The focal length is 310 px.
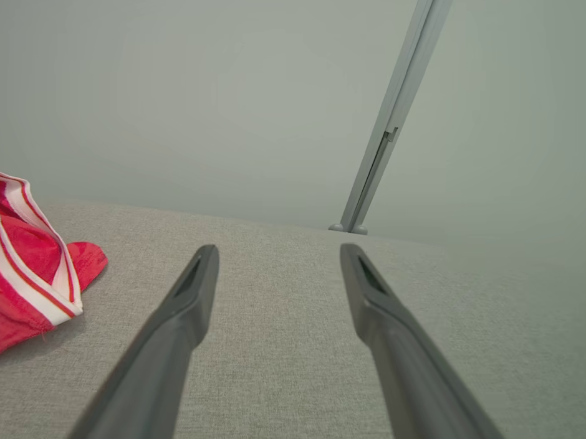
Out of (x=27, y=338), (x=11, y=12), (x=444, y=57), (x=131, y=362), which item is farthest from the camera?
(x=444, y=57)

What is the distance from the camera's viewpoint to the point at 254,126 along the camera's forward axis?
66.8 centimetres

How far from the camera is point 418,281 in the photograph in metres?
0.399

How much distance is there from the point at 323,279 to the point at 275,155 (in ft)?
1.375

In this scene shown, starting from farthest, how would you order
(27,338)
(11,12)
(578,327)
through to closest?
1. (11,12)
2. (578,327)
3. (27,338)

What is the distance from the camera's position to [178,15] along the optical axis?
55.6 centimetres

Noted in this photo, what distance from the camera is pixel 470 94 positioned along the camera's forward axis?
701 millimetres

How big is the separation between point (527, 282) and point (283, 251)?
399mm

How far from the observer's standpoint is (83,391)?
0.189 meters

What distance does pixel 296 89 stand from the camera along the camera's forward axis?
2.119ft

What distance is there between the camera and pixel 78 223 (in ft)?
1.179

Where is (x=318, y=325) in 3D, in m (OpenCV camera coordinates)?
(0.025, 0.100, 0.285)

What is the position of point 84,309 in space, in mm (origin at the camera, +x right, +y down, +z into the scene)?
(-173, 75, 245)

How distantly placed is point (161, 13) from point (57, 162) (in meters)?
0.380

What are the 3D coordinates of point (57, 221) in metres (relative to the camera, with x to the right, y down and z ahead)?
(-0.284, 0.002, 0.356)

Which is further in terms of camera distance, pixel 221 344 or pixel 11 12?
pixel 11 12

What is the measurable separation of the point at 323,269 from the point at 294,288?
5.9cm

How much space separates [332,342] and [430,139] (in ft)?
2.083

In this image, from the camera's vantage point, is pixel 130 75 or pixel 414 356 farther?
pixel 130 75

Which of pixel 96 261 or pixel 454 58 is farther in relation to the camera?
pixel 454 58

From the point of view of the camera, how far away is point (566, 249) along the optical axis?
3.131 ft

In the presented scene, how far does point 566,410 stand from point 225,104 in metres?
0.681

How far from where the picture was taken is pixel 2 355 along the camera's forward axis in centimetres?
19.6
